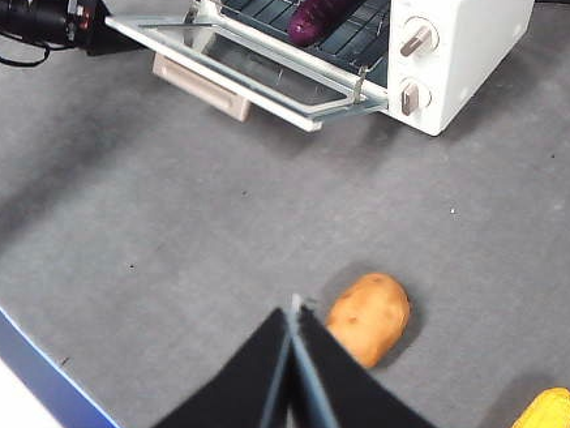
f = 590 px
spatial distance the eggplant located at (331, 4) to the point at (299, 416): 0.607 meters
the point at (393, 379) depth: 0.522 meters
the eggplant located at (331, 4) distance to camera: 0.650 meters
